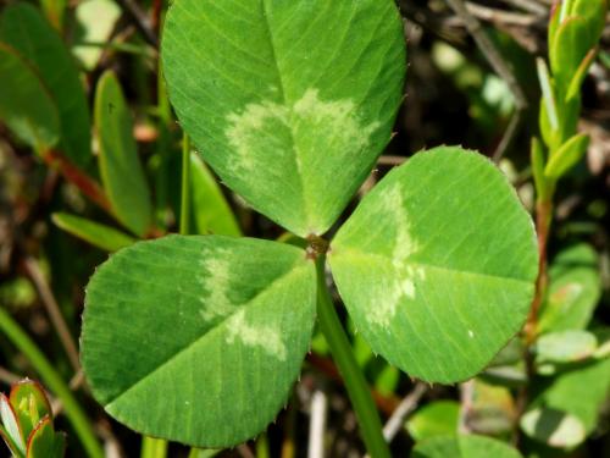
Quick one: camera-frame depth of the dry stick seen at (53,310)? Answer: Approx. 0.136 metres.
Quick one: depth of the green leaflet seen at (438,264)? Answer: Approx. 0.094 metres.
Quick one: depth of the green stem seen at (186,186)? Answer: Approx. 0.113 metres.
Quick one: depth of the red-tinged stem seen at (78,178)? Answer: Approx. 0.125 metres.
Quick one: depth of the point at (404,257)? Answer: Approx. 0.095 metres.
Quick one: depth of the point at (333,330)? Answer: Approx. 0.100 metres.
